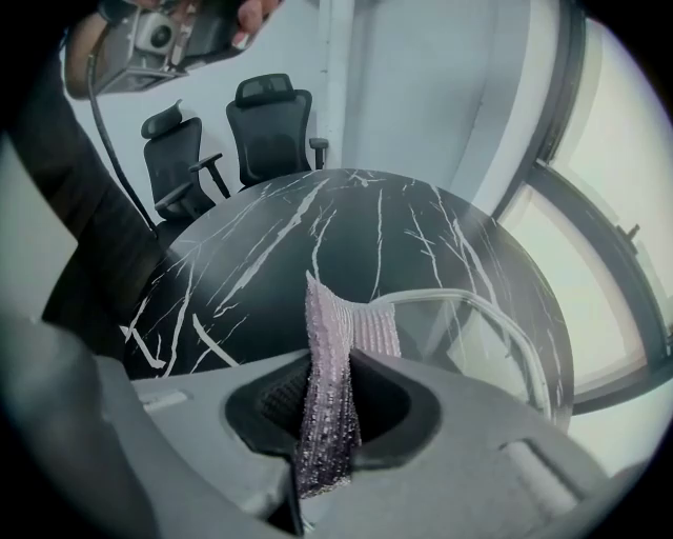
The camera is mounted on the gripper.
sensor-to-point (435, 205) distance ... 32.0 centimetres.
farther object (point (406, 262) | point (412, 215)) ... Point (412, 215).
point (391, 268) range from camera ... 19.5 centimetres.
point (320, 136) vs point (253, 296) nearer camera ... Point (253, 296).
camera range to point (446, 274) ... 19.4 centimetres.
